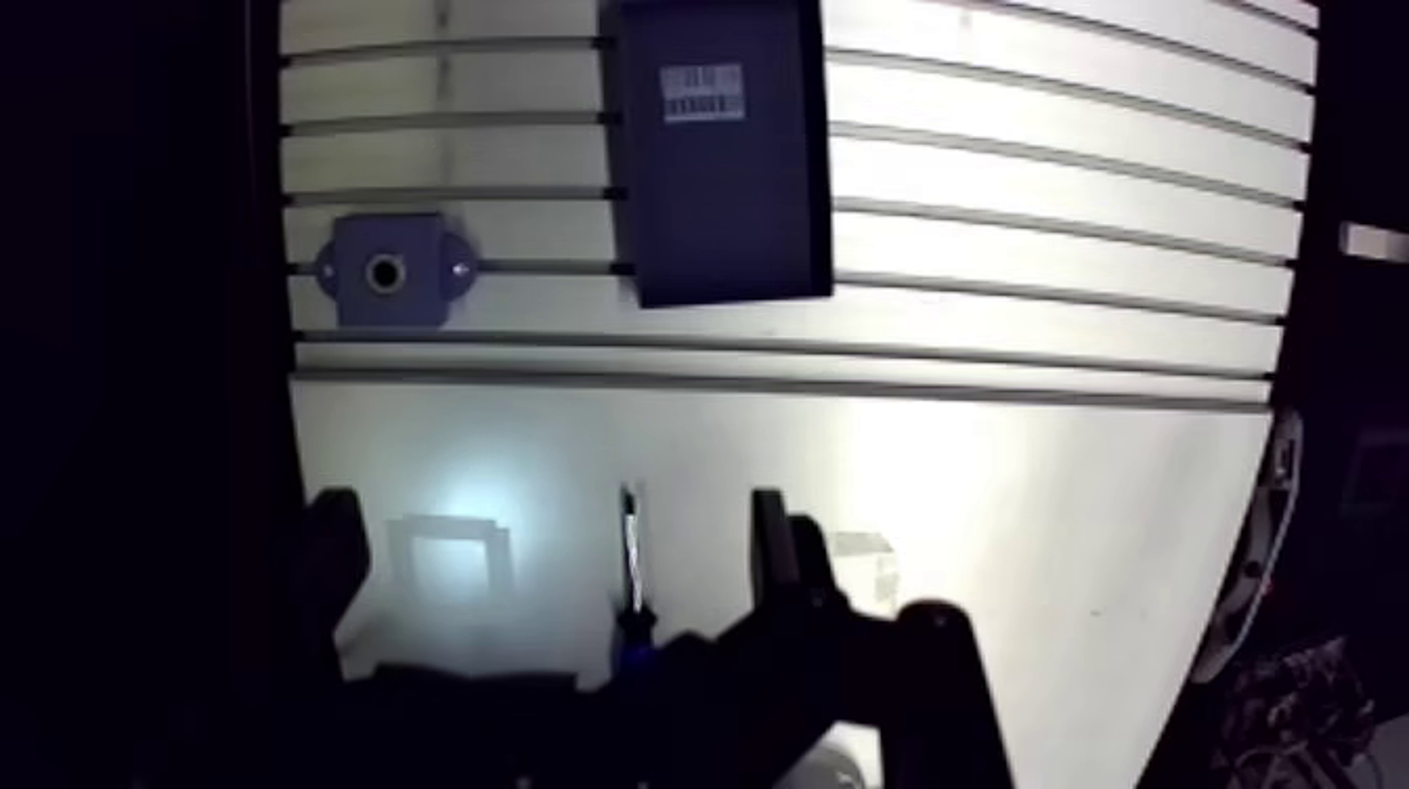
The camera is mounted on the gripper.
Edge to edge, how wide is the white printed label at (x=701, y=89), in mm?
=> I'd put it at 51 mm.
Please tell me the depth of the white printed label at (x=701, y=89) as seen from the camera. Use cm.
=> It's 48 cm away.
